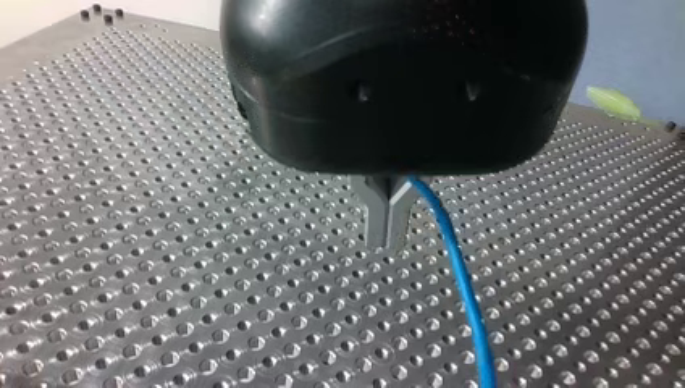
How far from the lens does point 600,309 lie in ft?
1.128

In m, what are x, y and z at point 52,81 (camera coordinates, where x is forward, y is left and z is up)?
(0.477, 0.285, 0.119)

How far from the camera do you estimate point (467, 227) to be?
0.399 m

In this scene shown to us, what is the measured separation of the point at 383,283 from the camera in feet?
1.073

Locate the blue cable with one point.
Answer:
[458,274]

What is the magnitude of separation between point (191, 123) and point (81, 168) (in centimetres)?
11.1

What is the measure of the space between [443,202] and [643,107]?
0.528 m

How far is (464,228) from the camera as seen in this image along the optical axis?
393 mm

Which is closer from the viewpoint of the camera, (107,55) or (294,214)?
(294,214)

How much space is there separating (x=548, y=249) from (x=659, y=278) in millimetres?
87

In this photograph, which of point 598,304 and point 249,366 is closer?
point 249,366

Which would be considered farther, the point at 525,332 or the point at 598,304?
the point at 598,304

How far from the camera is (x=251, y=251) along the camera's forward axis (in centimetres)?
33.2

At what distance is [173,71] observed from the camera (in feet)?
1.769

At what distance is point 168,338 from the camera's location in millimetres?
266

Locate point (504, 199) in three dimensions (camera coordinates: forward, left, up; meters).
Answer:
(0.440, -0.141, 0.005)

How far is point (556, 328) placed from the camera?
12.75 inches

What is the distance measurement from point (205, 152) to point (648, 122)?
0.579 meters
